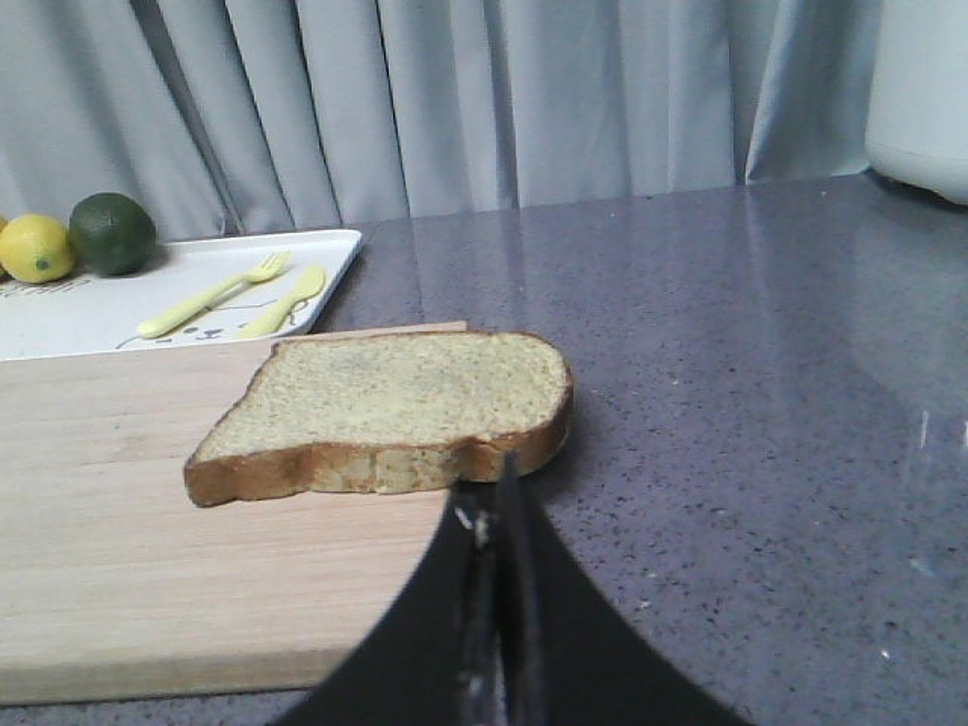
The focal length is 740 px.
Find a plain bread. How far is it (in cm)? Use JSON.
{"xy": [395, 410], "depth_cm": 29.6}
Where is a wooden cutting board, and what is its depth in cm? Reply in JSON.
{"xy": [105, 513], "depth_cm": 28.1}
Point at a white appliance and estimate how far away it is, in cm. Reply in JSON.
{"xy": [923, 89], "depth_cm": 56.7}
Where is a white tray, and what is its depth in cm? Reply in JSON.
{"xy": [89, 303], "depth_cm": 58.3}
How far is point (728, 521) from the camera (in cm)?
26.5
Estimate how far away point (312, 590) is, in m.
0.229
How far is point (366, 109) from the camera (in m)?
0.729
